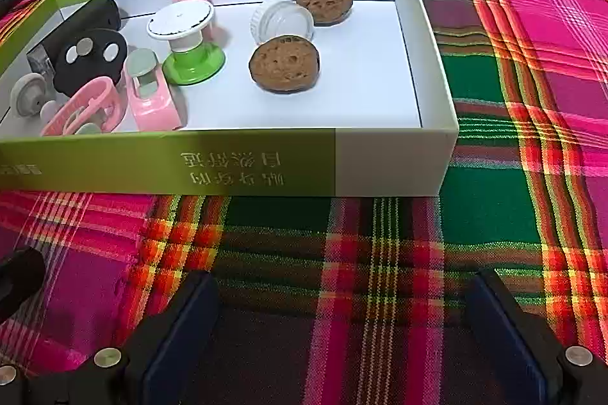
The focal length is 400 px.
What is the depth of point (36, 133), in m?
0.16
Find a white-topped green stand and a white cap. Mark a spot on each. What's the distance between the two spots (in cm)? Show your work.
White-topped green stand: at (185, 40), depth ≈ 16.5 cm
White cap: at (284, 21), depth ≈ 17.3 cm
Gap in the image plane ≈ 4.7 cm
Depth gap = 17.3 − 16.5 = 0.8 cm
Total distance = √(gap in the image plane² + depth gap²) = √(4.7² + 0.8²) = 4.8 cm
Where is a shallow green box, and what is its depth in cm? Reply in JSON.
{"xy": [188, 168], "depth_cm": 12.5}
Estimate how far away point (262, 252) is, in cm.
12.8
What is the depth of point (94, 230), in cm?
13.2
